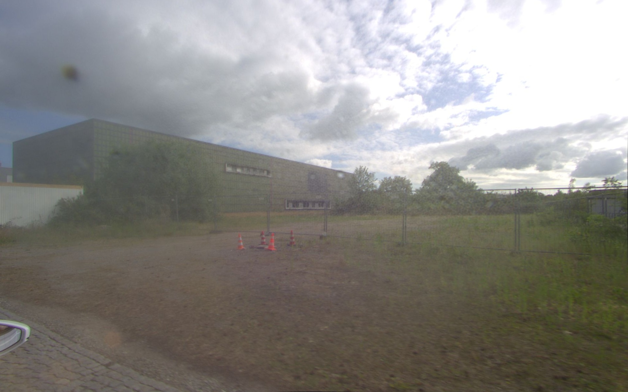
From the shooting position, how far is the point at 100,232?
17.8 meters

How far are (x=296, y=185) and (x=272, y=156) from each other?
30.1ft

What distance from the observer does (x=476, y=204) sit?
59.7 metres

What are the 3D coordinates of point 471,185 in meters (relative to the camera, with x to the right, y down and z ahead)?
(35.06, -3.66, 71.64)

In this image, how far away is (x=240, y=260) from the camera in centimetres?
869

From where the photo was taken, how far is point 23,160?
144 ft

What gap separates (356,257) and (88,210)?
741 inches

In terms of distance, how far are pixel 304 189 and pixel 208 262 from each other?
59.2 metres

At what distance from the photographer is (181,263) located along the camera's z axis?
8.55 m

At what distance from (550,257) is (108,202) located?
76.5 ft

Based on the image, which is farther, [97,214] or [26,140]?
[26,140]

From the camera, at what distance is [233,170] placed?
50.8 m

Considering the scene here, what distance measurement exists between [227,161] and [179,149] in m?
24.4

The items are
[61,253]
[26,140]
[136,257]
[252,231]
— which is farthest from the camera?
[26,140]

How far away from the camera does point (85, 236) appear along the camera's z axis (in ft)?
53.0

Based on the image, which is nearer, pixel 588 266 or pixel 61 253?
pixel 588 266

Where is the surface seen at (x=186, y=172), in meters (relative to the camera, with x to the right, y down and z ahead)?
(-10.31, -2.27, 25.95)

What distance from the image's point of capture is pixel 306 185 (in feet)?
225

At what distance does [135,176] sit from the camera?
23449 millimetres

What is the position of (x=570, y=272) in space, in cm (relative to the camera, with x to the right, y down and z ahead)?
(533, 141, 668)

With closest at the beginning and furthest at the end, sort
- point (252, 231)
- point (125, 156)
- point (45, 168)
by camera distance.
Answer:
point (252, 231)
point (125, 156)
point (45, 168)

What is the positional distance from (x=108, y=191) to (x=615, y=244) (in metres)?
25.6
